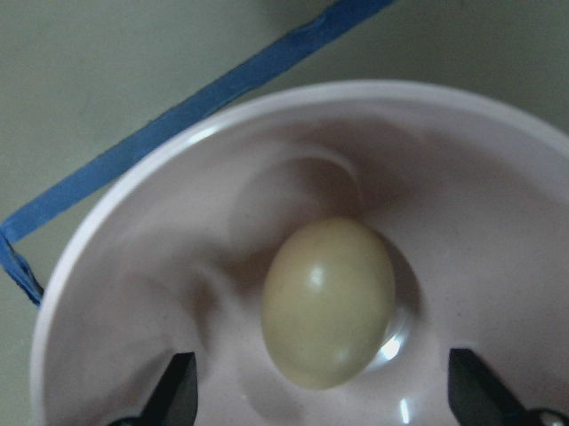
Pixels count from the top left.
| pre-approach TCP alignment for the bowl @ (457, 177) | 45 millimetres to the right, 72 millimetres up. |
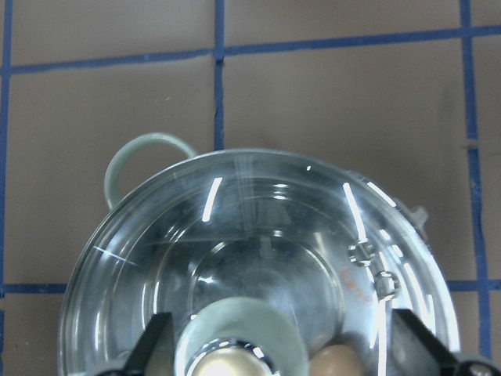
| pre-approach TCP alignment for the tan egg @ (334, 360) | 54 millimetres to the right, 94 millimetres down. |
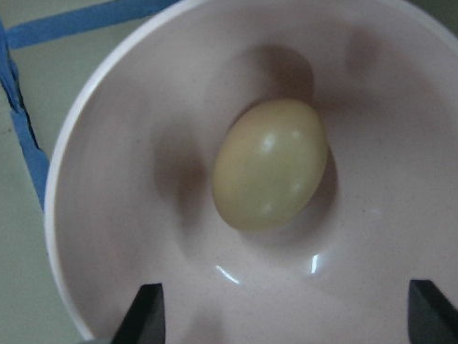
| pre-approach TCP alignment for the bowl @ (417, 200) | 59 millimetres to the right, 30 millimetres up. |
